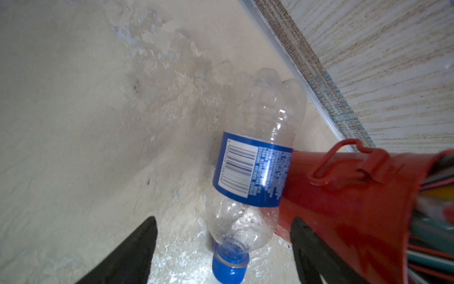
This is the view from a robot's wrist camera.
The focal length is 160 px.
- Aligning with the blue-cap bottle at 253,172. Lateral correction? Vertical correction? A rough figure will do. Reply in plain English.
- 2cm right and 2cm up.
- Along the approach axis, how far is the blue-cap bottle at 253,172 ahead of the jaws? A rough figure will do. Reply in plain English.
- Around 2cm to go.
